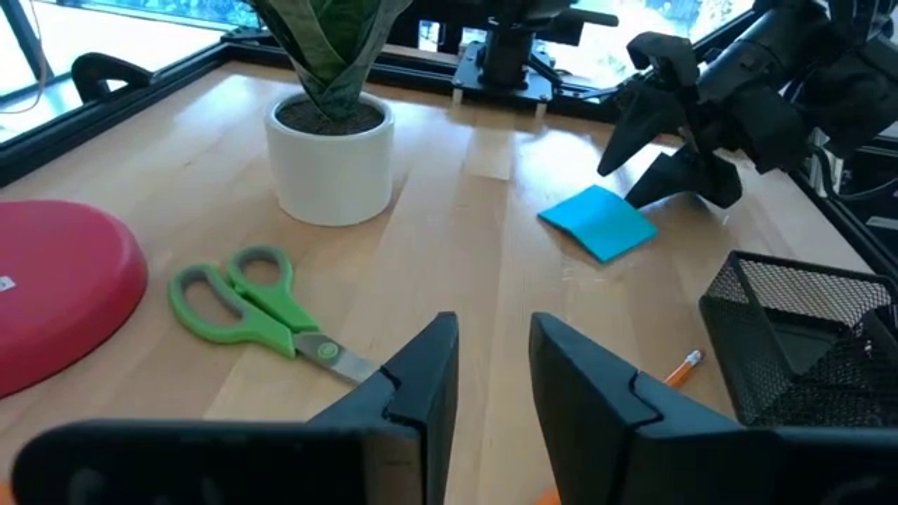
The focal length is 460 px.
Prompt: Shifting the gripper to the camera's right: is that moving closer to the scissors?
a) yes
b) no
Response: b

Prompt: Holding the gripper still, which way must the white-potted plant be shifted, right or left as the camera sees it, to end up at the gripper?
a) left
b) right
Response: b

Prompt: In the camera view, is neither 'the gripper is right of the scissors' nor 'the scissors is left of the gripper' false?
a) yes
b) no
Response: a

